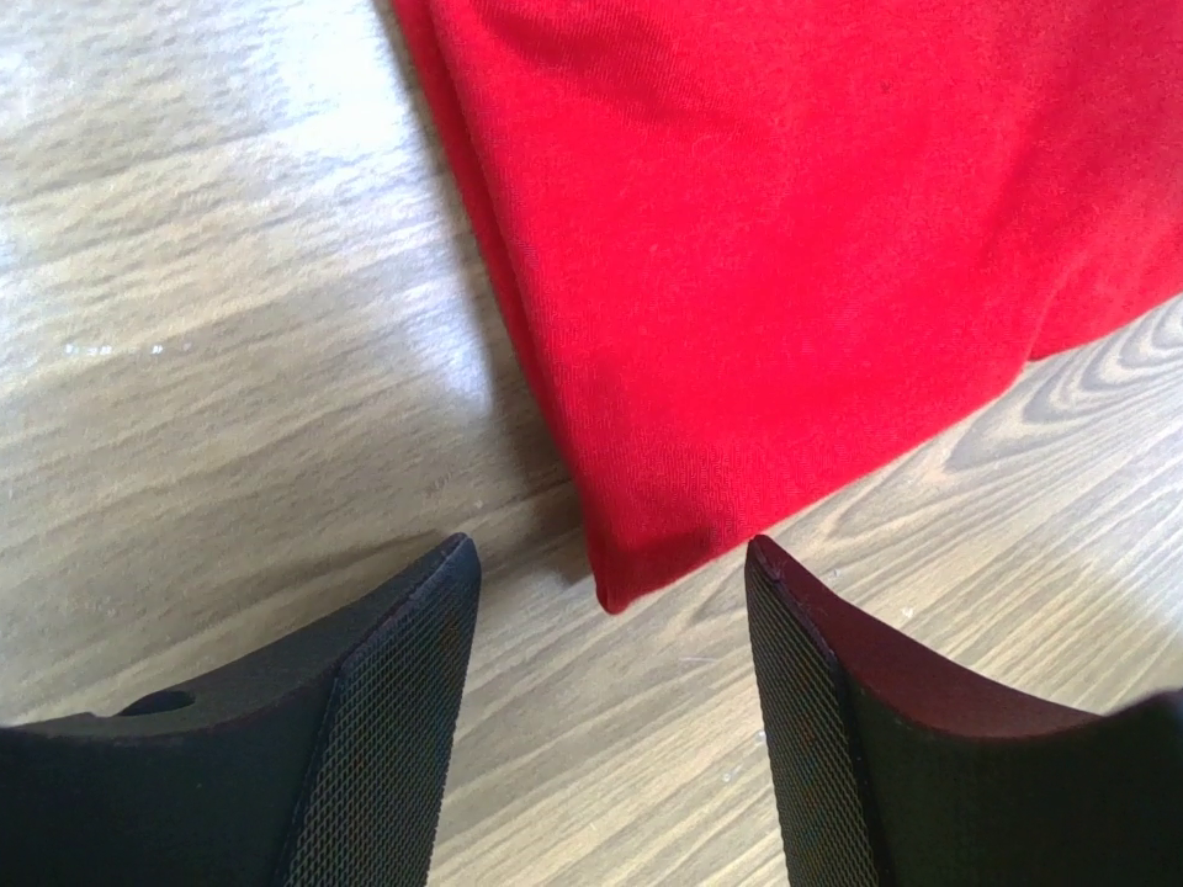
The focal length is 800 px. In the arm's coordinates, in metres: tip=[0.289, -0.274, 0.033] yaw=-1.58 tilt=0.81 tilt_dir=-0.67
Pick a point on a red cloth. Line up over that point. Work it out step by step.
Red cloth: pixel (826, 201)
Where the gripper would land: (563, 525)
Gap right in the picture ≈ 0.061 m
Gap up in the picture ≈ 0.065 m
Picture right, in the arm's axes = (cos(yaw), sin(yaw)) = (cos(-1.58), sin(-1.58)) = (-0.009, -1.000)
Picture up, in the arm's axes = (-sin(yaw), cos(yaw)) = (1.000, -0.009)
Move = gap right * picture right + gap up * picture up = 0.061 * (-0.009, -1.000) + 0.065 * (1.000, -0.009) = (0.064, -0.062) m
Target = tip + move = (0.289, -0.274) + (0.064, -0.062) = (0.353, -0.336) m
Length of the move = sqrt(0.064^2 + (-0.062)^2) = 0.089 m
Lined up to begin with (within 0.02 m)? 0.089 >= 0.02, so no
